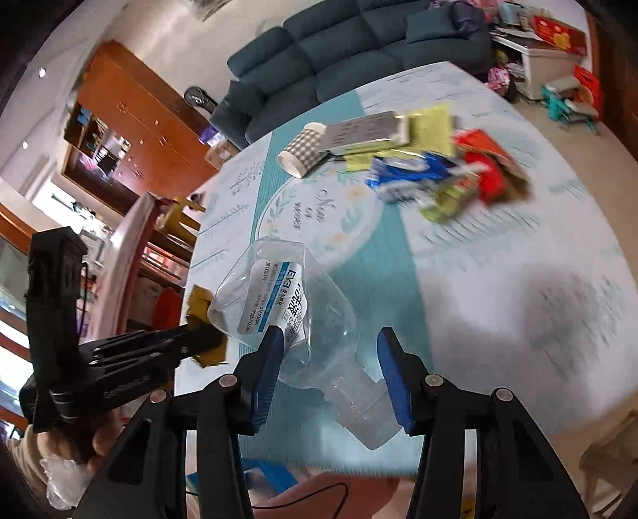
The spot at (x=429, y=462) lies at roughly 1.7 in from the camera.
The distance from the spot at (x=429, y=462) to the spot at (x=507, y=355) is 6.8 in.
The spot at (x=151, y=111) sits 73.1 in from the camera.
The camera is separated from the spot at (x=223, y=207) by 19.3 in.
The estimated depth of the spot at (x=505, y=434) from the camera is 1.7 in.
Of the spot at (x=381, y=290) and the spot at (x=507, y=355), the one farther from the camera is the spot at (x=381, y=290).
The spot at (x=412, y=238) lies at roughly 9.7 in from the camera.
